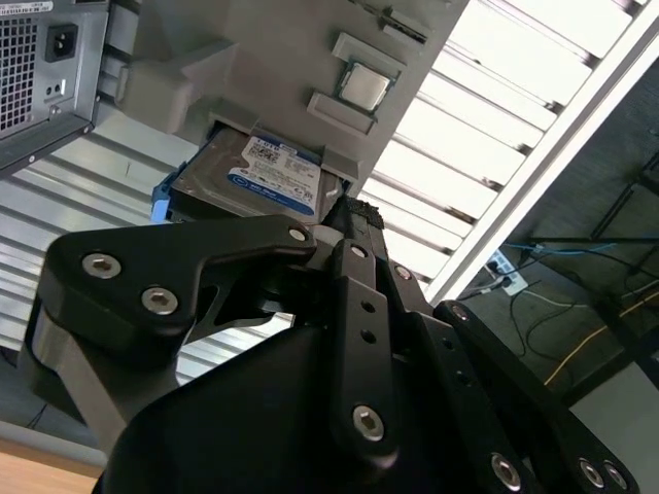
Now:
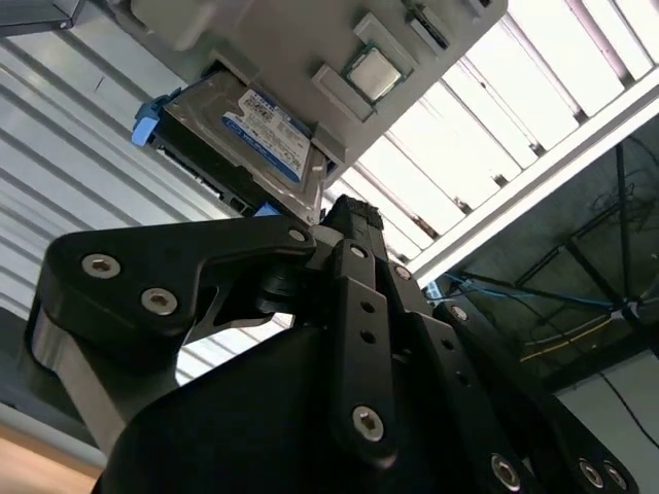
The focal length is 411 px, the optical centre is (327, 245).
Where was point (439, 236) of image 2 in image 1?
[476, 220]
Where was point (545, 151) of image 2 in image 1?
[563, 107]
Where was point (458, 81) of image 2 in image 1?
[450, 67]
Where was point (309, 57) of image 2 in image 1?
[300, 89]
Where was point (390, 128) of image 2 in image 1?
[396, 130]
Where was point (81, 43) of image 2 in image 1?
[105, 139]
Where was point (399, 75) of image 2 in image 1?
[388, 81]
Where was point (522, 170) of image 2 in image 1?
[544, 132]
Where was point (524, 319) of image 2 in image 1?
[612, 271]
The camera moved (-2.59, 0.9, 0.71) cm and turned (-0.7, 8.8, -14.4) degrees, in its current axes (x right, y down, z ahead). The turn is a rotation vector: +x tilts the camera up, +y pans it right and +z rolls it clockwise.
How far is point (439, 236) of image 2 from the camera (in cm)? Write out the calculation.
Same point in image 1: (476, 220)
Lens distortion: small
Corrected for the turn = (476, 220) rotated by (0.7, -8.8, 14.4) degrees = (411, 245)
Disparity in x = 411 - 439 = -28 px
Pixels from centre = 411 - 327 = 84 px
Depth = (focal length * move right - pixels from centre * move ahead) / disparity = (411 * (-2.59) - 84 * 0.71) / (-28) = (-1064.49 - 59.64) / (-28) = -1124.13 / (-28) = 40.1 cm
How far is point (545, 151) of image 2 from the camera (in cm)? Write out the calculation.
Same point in image 1: (563, 107)
Lens distortion: small
Corrected for the turn = (563, 107) rotated by (0.7, -8.8, 14.4) degrees = (511, 163)
Disparity in x = 511 - 545 = -34 px
Pixels from centre = 511 - 327 = 184 px
Depth = (focal length * move right - pixels from centre * move ahead) / disparity = (411 * (-2.59) - 184 * 0.71) / (-34) = (-1064.49 - 130.64) / (-34) = -1195.13 / (-34) = 35.2 cm
